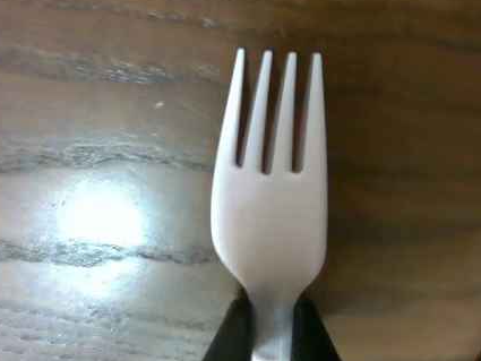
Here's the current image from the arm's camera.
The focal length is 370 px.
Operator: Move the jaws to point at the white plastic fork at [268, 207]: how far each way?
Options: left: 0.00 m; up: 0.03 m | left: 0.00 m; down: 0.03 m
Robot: left: 0.00 m; up: 0.03 m
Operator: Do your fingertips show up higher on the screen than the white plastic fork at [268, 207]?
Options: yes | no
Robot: no
